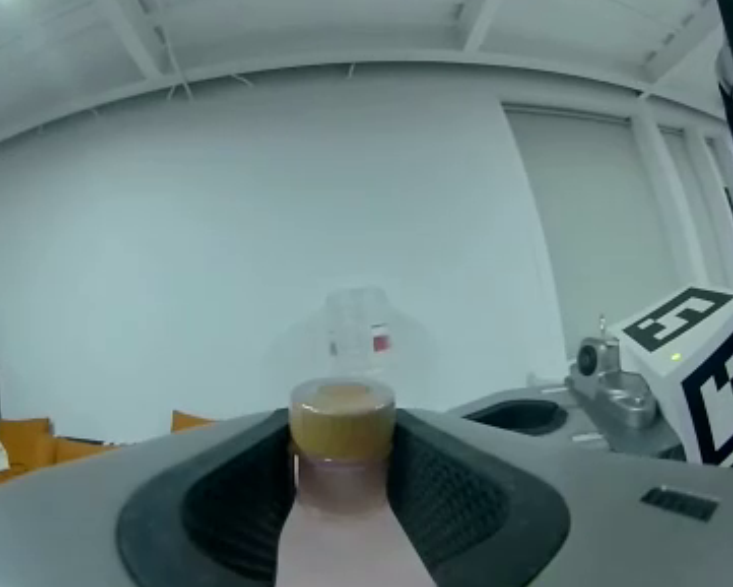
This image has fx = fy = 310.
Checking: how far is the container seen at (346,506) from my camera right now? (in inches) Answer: Approximately 3.4in
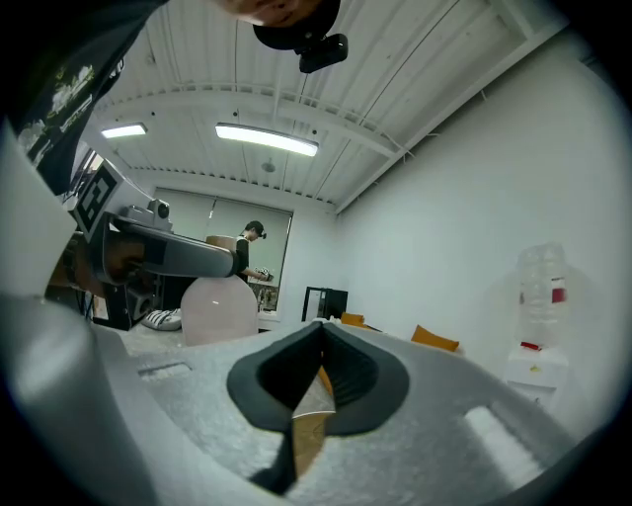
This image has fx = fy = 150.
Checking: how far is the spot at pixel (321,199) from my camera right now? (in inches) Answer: Approximately 131.9in
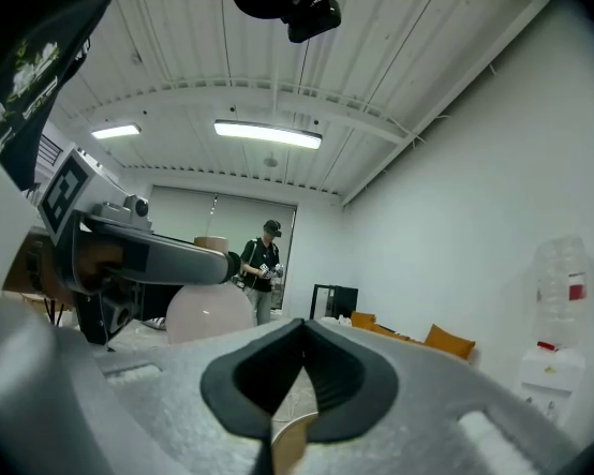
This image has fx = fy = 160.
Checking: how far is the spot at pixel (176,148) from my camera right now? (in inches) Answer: Approximately 97.1in
